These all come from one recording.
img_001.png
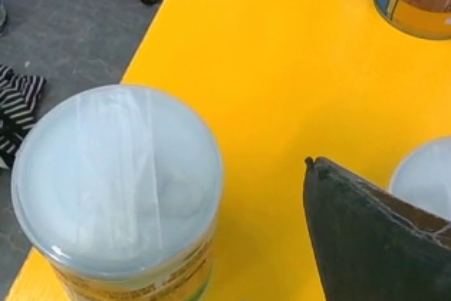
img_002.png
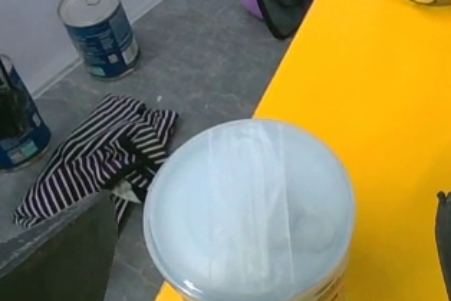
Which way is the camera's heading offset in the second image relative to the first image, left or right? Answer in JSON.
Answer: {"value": "left"}
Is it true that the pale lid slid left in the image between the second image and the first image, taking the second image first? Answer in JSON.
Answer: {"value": "yes"}
